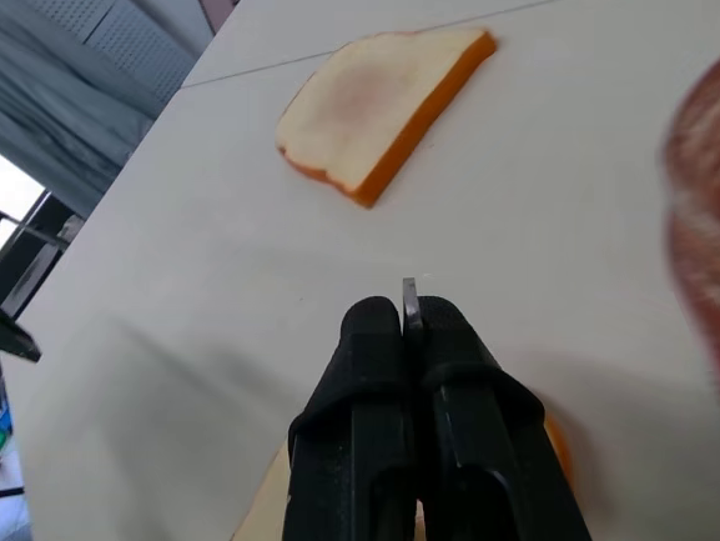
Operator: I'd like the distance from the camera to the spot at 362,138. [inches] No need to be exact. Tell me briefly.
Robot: I'd estimate 11 inches.
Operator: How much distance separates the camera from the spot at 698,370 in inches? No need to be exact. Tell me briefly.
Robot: Somewhere near 5 inches.
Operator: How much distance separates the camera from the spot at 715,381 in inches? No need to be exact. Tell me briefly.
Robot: Around 5 inches.
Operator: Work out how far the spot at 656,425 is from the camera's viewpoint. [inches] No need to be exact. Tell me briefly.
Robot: It's roughly 5 inches from the lens.
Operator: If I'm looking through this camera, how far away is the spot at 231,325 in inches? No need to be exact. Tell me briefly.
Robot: That's 12 inches.
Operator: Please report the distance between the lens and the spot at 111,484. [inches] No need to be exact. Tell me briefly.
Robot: Maybe 11 inches.
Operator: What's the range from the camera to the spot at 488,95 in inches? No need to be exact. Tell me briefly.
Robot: About 10 inches.
